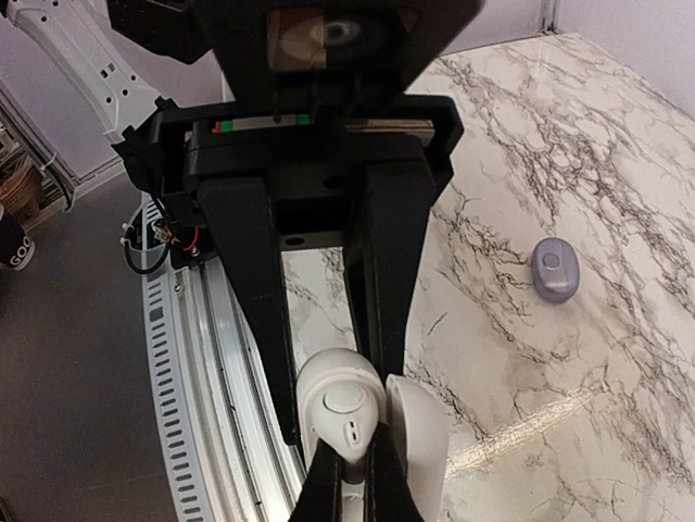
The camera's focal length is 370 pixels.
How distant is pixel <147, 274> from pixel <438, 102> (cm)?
Just about 40.9 cm.
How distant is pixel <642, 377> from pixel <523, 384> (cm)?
Just about 12.4 cm.
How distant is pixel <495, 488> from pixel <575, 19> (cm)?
Just about 83.2 cm.
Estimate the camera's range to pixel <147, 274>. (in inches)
Maybe 16.4 in.
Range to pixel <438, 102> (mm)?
It's roughly 112 mm from the lens.
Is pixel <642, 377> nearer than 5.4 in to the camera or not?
no
